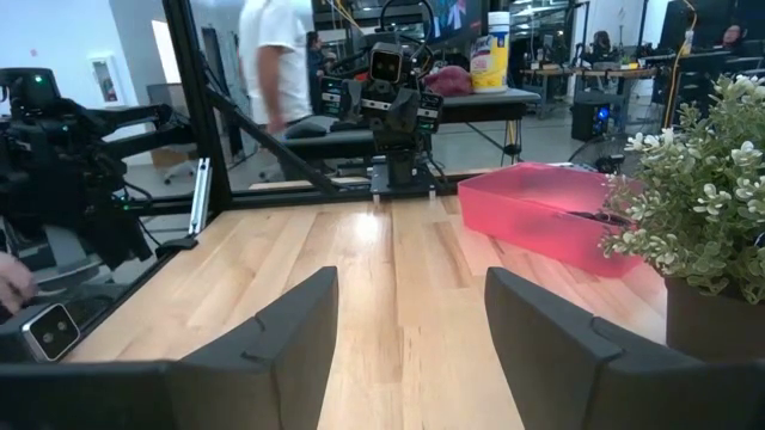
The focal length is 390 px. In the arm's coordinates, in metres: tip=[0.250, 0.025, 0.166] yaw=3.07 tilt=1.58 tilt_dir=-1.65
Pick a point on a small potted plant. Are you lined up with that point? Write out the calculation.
Small potted plant: at (695, 207)
Going straight down, the gripper lands: below the picture
Error right in the picture ≈ 0.179 m
Error up in the picture ≈ 0.123 m
Picture right, in the arm's axes = (cos(yaw), sin(yaw)) = (cos(3.07), sin(3.07)) = (-0.997, 0.072)
Picture up, in the arm's axes = (-sin(yaw), cos(yaw)) = (-0.072, -0.997)
Move = error right × picture right + error up × picture up = 0.179 × (-0.997, 0.072) + 0.123 × (-0.072, -0.997) = (-0.187, -0.110) m
New position = tip + move = (0.250, 0.025) + (-0.187, -0.110) = (0.063, -0.085) m
Length of the move = √((-0.187)² + (-0.110)²) = 0.217 m
Lined up (within 0.02 m)? 0.217 ≥ 0.02, so no
